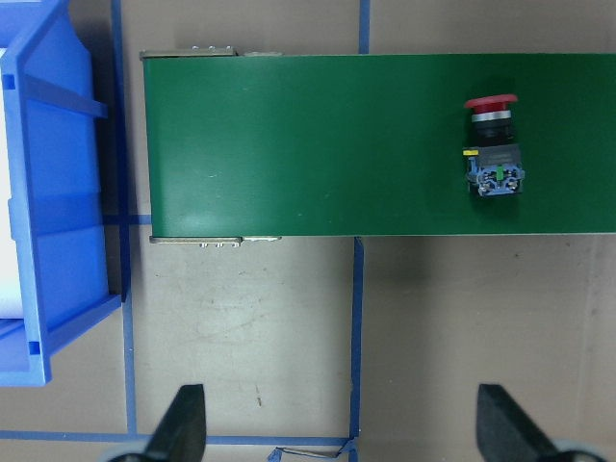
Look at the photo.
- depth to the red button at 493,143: 14.1 inches
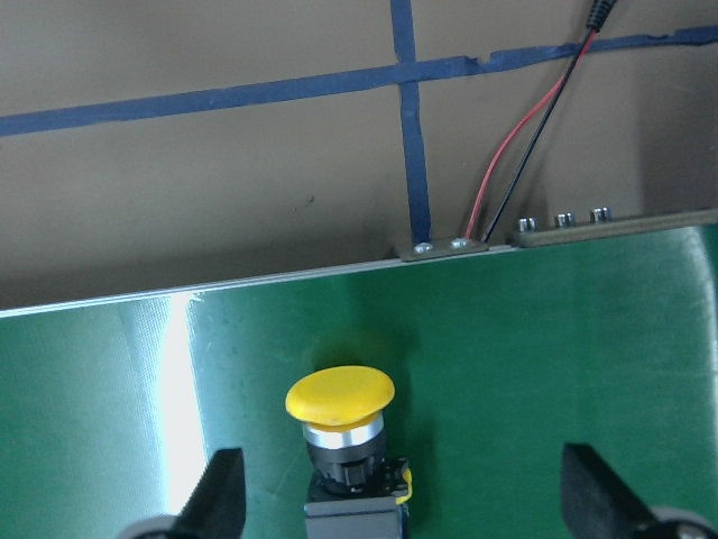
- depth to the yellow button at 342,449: 7.5 inches
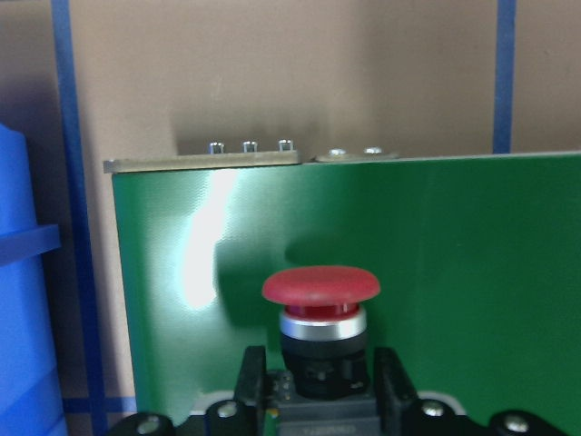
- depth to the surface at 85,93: 9.2 inches
